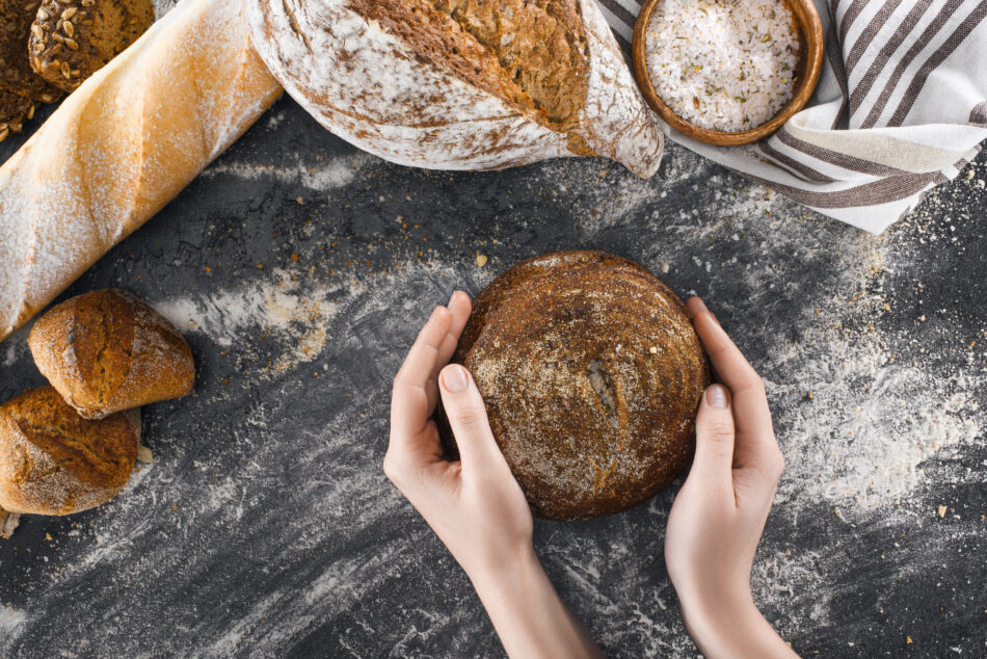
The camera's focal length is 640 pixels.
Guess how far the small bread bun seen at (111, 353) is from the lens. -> 426 millimeters
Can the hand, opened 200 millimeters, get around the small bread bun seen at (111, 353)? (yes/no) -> yes
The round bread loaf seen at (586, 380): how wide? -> 160 millimeters
